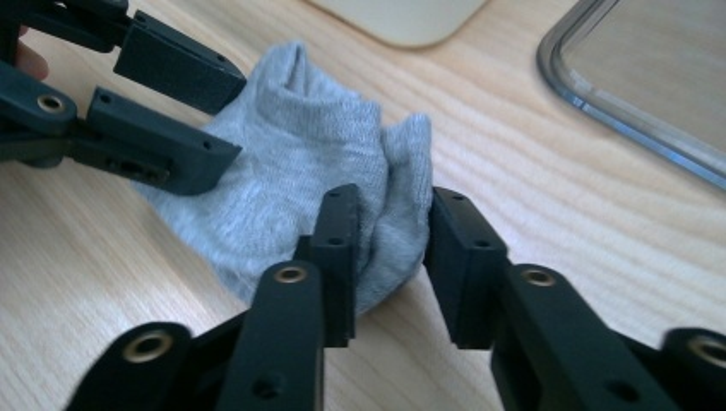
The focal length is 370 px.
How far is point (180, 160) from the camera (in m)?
0.10
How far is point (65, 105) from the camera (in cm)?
9.3
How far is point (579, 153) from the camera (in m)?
0.14
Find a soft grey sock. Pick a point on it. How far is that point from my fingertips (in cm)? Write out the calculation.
Where the fingertips would meet: pixel (388, 217), depth ≈ 11.0 cm
Soft grey sock: pixel (303, 124), depth ≈ 12.7 cm
Forward = object depth − fingertip depth = 12.7 − 11.0 = 1.7 cm
Right of the fingertips ≈ -2.8 cm
Down from the fingertips ≈ -3.2 cm
Total distance = √(forward² + right² + down²) = √(1.7² + (-2.8)² + (-3.2)²) = 4.6 cm
